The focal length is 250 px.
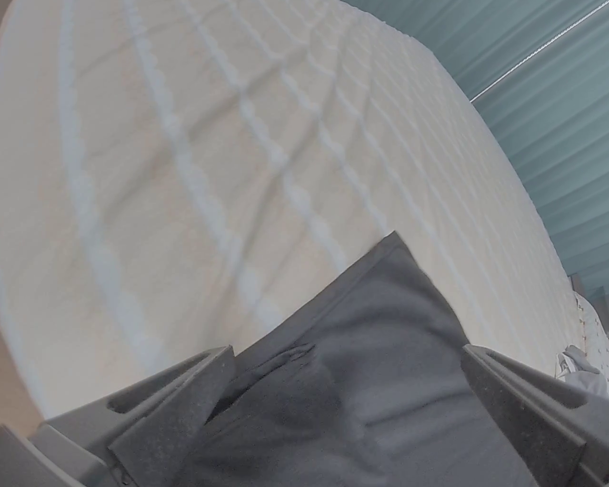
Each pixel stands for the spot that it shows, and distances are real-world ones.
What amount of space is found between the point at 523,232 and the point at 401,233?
624mm

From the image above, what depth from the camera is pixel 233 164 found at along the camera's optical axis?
188mm

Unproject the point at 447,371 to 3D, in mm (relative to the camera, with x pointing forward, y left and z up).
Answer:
(206, -138, -131)

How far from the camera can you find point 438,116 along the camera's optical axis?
497mm

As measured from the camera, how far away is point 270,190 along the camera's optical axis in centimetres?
19.6

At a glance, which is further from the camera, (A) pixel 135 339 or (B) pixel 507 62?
(B) pixel 507 62

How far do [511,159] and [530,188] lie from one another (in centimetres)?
21.9

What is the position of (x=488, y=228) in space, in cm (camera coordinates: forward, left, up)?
(40.5, -36.2, 2.7)

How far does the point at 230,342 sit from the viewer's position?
0.476 feet

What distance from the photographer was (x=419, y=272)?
0.235 m

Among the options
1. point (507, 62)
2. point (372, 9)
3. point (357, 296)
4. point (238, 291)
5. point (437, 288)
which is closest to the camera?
point (238, 291)

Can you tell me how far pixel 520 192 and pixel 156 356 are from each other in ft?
3.918

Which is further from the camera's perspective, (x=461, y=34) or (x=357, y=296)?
(x=461, y=34)

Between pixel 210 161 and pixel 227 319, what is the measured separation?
0.115m

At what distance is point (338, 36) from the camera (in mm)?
382

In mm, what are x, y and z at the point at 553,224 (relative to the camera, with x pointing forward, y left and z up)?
(1039, -1503, 100)

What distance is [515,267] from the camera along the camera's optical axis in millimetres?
424

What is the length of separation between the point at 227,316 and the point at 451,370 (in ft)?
0.718

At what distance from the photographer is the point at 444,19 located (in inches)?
37.75

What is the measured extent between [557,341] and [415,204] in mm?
689

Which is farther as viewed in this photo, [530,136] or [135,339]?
[530,136]

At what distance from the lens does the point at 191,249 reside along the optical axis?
153 mm

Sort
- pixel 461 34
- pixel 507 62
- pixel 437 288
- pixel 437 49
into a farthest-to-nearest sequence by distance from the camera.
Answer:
1. pixel 437 49
2. pixel 461 34
3. pixel 507 62
4. pixel 437 288
